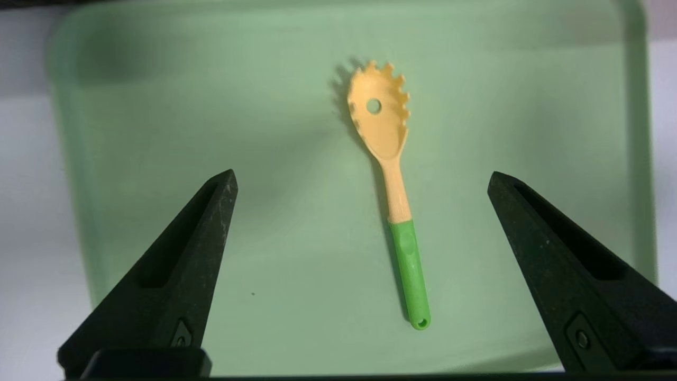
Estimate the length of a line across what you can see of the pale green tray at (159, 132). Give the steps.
Real size ~ 40.4 cm
Edges: (71, 189), (651, 183)
Size in the image = sqrt((651 - 71)**2 + (189 - 183)**2) = 580 px
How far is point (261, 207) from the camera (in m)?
0.219
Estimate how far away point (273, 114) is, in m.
0.217
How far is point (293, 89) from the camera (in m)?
0.218
